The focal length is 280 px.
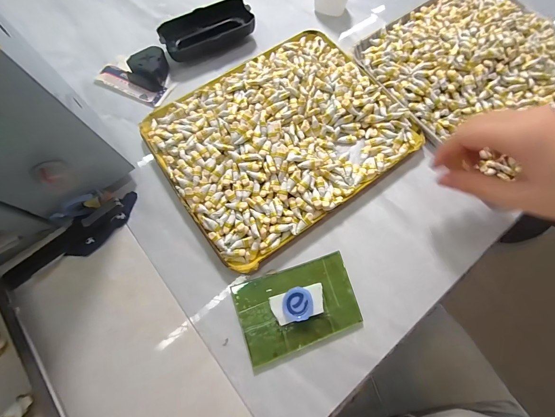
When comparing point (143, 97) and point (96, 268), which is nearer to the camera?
point (96, 268)

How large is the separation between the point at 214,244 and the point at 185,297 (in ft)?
0.176

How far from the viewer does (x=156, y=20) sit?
1.208ft

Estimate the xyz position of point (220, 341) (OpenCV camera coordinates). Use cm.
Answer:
(-4.8, 11.4, 24.9)

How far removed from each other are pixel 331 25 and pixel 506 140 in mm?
275

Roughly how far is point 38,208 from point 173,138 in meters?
0.127

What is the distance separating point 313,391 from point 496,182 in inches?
8.55

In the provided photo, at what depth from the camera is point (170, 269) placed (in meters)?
0.270

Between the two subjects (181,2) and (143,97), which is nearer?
(143,97)

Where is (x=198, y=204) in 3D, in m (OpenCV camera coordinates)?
(-0.075, -0.004, 0.274)

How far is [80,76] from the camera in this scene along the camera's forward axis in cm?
33.9

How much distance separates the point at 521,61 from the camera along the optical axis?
0.291 meters

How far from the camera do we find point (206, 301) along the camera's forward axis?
0.261 metres

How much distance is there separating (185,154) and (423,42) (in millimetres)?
296

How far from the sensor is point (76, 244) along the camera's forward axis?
0.273m

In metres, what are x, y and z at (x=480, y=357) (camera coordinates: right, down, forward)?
(0.310, 0.226, 0.425)

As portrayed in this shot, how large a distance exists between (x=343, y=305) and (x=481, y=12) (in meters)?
0.381

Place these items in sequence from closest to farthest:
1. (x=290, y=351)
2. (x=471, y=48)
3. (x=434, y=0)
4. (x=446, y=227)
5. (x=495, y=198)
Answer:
(x=495, y=198) < (x=290, y=351) < (x=446, y=227) < (x=471, y=48) < (x=434, y=0)

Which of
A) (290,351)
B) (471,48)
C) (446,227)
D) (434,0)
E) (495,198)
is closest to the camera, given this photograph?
(495,198)

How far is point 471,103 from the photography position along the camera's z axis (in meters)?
0.297

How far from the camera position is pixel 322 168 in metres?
0.280

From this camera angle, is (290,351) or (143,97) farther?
(143,97)

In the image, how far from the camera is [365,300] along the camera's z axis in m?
0.256
